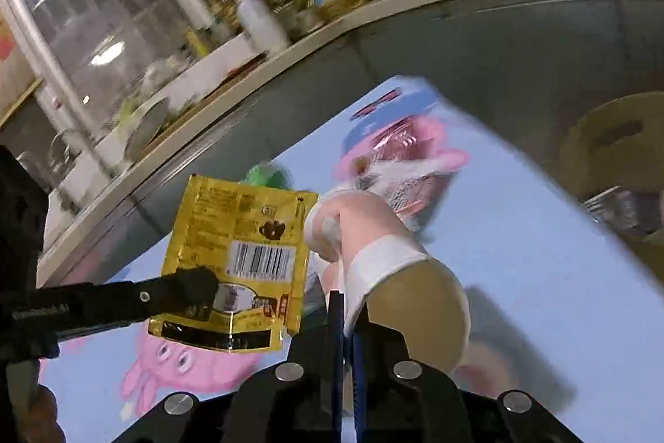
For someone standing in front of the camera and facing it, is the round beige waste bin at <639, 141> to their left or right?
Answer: Left.
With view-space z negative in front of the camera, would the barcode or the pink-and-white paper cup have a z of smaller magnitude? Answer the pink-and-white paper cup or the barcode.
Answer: The pink-and-white paper cup.
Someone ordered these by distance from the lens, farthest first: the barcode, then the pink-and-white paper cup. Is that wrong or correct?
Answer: Correct.
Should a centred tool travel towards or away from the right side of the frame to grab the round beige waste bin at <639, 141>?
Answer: Towards.
